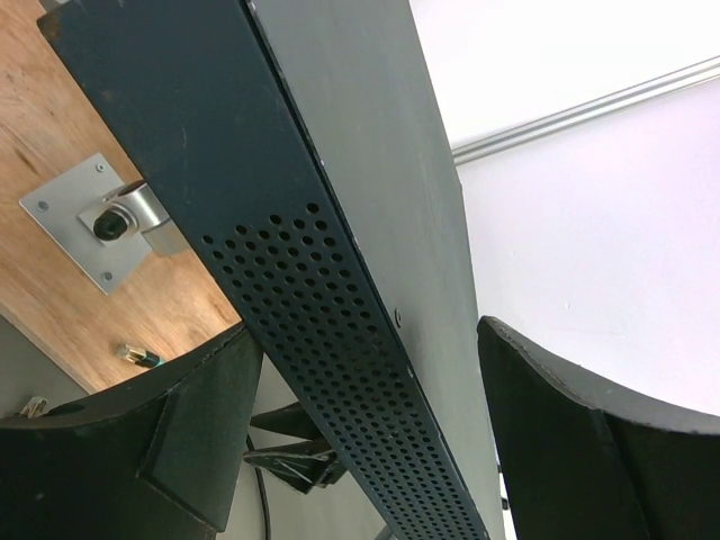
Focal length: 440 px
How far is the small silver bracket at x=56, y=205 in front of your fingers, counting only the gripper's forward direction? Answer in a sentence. In the pointing direction, the distance still to close between the jaws and the small silver bracket at x=56, y=205 is 19.2 cm.
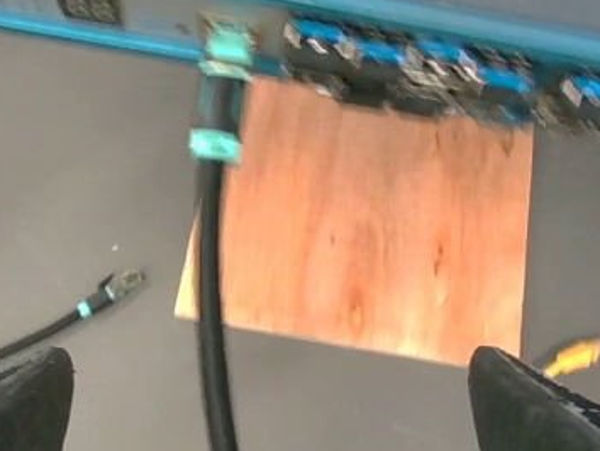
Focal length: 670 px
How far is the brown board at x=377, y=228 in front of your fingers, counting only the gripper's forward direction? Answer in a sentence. In the pointing direction, the distance still to close between the jaws and the brown board at x=377, y=228 is 22.6 cm.
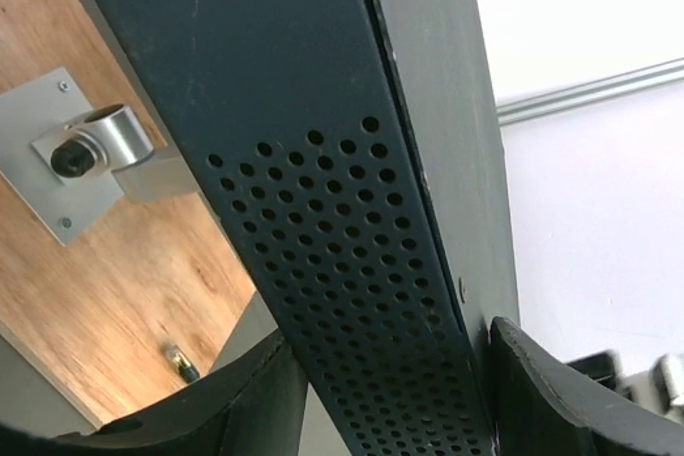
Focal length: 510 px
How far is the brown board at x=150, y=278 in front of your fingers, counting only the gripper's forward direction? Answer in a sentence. In the pointing direction, the distance still to close between the jaws and the brown board at x=150, y=278 is 18.2 cm.
